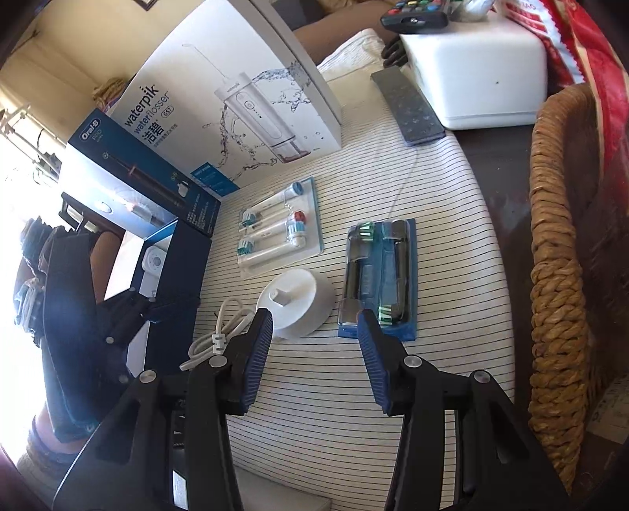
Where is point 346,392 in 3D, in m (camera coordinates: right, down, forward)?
(0.022, 0.090, 0.137)

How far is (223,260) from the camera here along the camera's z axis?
0.26 metres

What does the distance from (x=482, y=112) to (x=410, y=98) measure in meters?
0.10

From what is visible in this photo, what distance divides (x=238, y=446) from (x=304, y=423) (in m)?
0.08

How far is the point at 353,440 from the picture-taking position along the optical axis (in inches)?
4.67

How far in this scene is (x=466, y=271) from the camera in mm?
130

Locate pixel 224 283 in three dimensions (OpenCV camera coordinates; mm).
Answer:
(-92, 31, 241)

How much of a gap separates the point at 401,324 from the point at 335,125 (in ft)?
0.69

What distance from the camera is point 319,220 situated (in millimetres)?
210

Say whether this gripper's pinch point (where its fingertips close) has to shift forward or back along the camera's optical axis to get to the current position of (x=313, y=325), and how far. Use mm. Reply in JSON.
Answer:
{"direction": "forward", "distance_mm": 32}

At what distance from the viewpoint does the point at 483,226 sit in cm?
13.3

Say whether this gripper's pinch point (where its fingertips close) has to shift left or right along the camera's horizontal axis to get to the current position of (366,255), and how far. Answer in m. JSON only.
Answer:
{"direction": "right", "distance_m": 0.035}

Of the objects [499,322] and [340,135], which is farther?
[340,135]

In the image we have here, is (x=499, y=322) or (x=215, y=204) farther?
(x=215, y=204)

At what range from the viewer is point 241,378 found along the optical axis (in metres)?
0.07

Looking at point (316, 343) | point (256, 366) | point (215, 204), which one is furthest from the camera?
point (215, 204)

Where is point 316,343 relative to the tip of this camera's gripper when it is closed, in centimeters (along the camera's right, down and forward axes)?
(0.2, 2.7, 3.4)

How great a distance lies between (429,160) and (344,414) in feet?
0.67

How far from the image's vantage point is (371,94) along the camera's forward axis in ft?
0.85

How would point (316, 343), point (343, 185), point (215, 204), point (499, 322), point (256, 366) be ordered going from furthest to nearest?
point (215, 204), point (343, 185), point (316, 343), point (499, 322), point (256, 366)

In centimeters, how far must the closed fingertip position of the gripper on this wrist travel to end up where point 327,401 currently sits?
6.4

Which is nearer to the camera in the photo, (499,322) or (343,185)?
(499,322)

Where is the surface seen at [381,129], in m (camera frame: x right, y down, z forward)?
(0.073, -0.129, 0.220)

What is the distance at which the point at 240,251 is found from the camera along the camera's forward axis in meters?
0.23

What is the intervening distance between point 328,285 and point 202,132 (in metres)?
0.20

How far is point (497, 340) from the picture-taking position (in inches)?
4.02

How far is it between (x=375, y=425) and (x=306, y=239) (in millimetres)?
155
